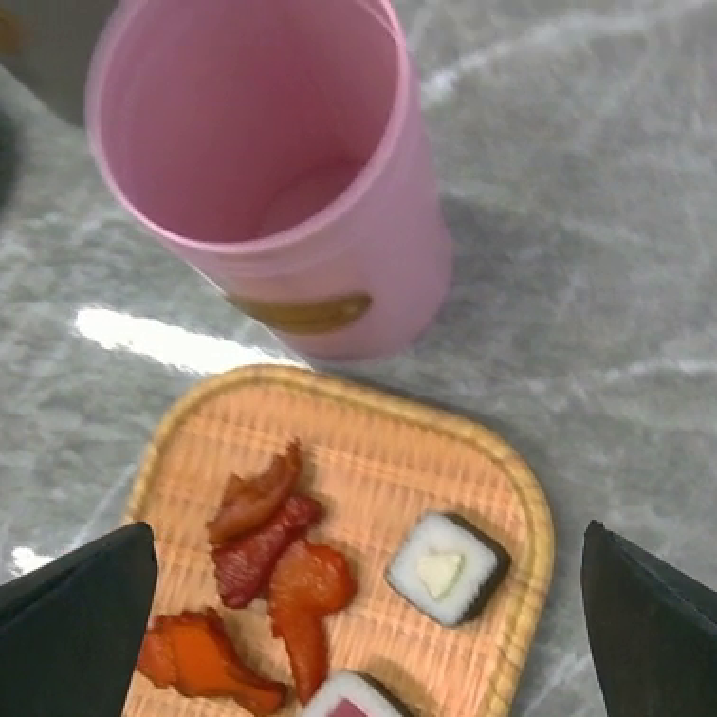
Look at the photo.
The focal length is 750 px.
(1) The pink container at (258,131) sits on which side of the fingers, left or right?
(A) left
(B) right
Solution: A
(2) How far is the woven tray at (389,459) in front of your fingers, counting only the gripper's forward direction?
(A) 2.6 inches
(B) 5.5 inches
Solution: B
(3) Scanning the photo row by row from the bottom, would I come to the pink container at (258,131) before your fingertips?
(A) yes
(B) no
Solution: B
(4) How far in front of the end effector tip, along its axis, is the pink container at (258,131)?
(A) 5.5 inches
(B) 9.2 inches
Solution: B
